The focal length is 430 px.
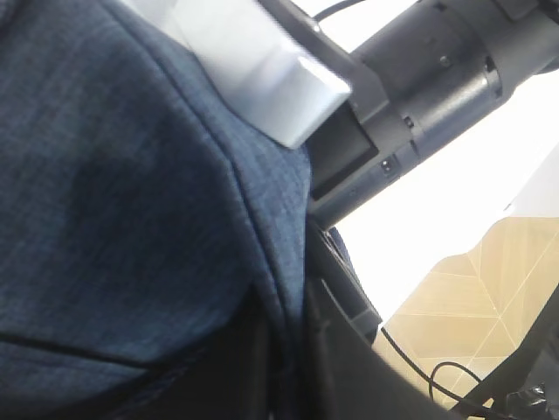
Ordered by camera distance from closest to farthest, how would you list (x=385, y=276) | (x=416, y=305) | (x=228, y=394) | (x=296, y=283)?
(x=228, y=394), (x=296, y=283), (x=385, y=276), (x=416, y=305)

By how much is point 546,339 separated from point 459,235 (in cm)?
16.9

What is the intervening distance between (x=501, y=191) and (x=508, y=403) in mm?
240

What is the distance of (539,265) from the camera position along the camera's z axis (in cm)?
181.4

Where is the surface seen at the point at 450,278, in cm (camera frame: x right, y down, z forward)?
(60.7, 29.5, 153.8)

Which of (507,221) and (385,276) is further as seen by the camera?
(507,221)

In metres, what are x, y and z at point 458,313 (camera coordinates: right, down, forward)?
(0.648, 0.426, 1.565)

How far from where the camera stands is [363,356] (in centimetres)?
7.9

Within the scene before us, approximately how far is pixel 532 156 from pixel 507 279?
4.527 feet

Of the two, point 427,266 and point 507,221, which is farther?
point 507,221

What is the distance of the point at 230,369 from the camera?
0.246ft

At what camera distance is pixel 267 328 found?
9.2cm

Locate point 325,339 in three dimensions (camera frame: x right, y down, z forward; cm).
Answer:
(0.9, 2.8, 8.5)

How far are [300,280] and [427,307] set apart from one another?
4.969 feet

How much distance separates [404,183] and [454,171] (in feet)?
0.24

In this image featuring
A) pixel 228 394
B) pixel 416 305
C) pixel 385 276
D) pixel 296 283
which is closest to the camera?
pixel 228 394

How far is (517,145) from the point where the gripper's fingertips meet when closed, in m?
0.48

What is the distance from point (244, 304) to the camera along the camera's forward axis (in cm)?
10.1

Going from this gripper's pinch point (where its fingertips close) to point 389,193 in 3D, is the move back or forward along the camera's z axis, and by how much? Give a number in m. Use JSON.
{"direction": "forward", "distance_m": 0.292}

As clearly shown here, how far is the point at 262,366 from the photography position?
0.257ft

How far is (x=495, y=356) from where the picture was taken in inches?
65.52

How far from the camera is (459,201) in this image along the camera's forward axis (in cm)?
46.0

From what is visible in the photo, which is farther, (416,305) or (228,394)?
(416,305)

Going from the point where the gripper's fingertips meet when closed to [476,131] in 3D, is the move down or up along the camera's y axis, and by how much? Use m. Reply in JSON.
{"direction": "up", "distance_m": 0.101}

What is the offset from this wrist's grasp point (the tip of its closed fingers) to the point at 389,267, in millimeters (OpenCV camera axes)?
(103, 37, 292)

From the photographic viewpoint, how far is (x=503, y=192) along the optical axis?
19.49 inches

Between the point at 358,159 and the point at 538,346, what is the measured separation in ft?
1.50
